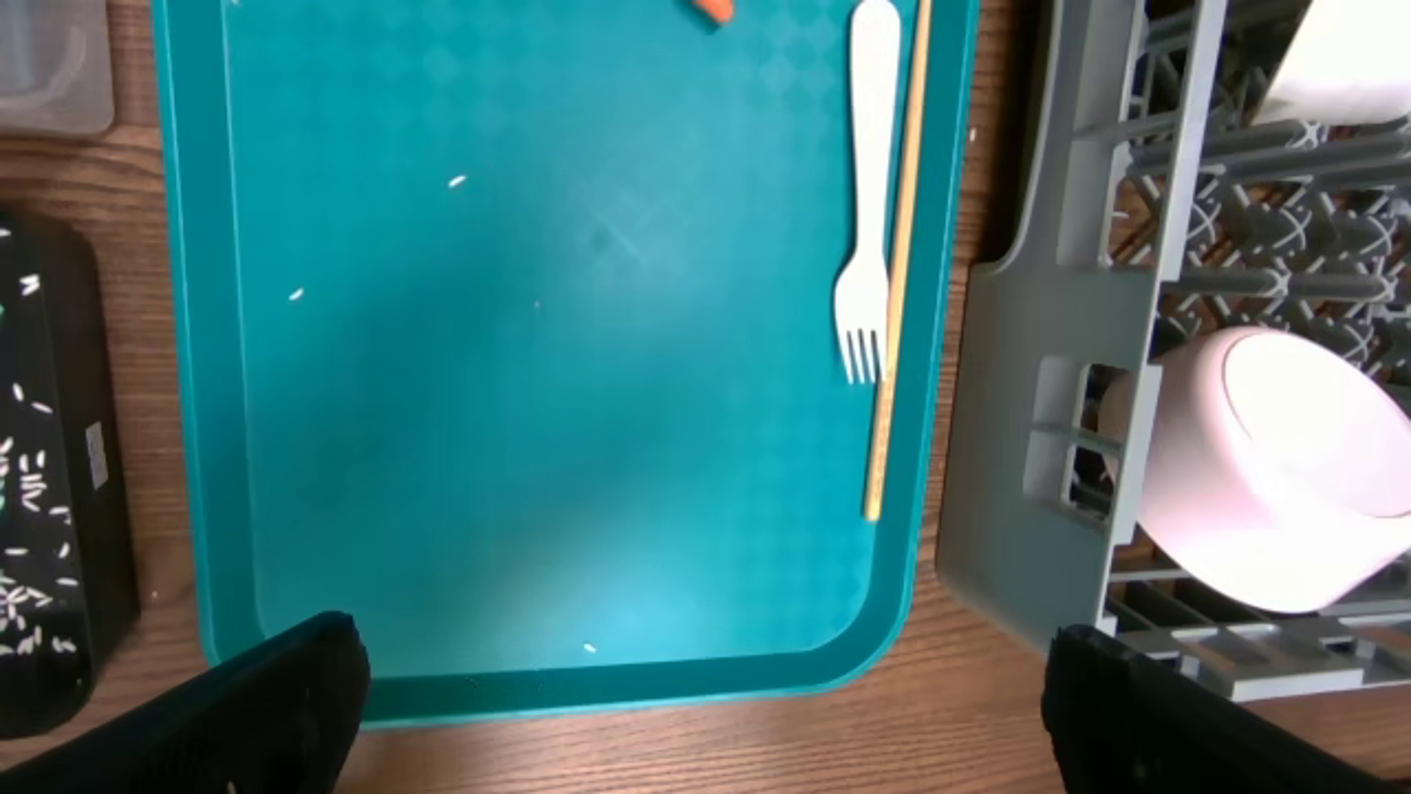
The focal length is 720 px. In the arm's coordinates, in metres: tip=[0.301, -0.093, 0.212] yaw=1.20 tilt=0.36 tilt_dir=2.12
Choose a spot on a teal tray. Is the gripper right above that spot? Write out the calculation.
Teal tray: pixel (525, 417)
Going straight down, the gripper lands at: (588, 392)
Error right in the image: about -0.026 m
Error up in the image: about -0.010 m
Image right, in the arm's axes = (cos(yaw), sin(yaw)) = (cos(1.20), sin(1.20)) = (0.362, 0.932)
Image up, in the arm's axes = (-sin(yaw), cos(yaw)) = (-0.932, 0.362)
Move = error right * image right + error up * image up = -0.026 * (0.362, 0.932) + (-0.010) * (-0.932, 0.362) = (0.000, -0.028) m
Target = tip + move = (0.301, -0.093) + (0.000, -0.028) = (0.301, -0.121) m
Length of the move = sqrt(0.000^2 + (-0.028)^2) = 0.028 m
Lined up (within 0.02 m)? 0.028 >= 0.02, so no
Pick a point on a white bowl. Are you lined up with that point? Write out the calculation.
White bowl: pixel (1275, 495)
Going straight down, the gripper lands at: (588, 392)
Error right in the image: about 0.234 m
Error up in the image: about -0.024 m
Image right, in the arm's axes = (cos(yaw), sin(yaw)) = (cos(1.20), sin(1.20)) = (0.362, 0.932)
Image up, in the arm's axes = (-sin(yaw), cos(yaw)) = (-0.932, 0.362)
Move = error right * image right + error up * image up = 0.234 * (0.362, 0.932) + (-0.024) * (-0.932, 0.362) = (0.107, 0.209) m
Target = tip + move = (0.301, -0.093) + (0.107, 0.209) = (0.408, 0.116) m
Length of the move = sqrt(0.107^2 + 0.209^2) = 0.235 m
Lined up (within 0.02 m)? 0.235 >= 0.02, so no
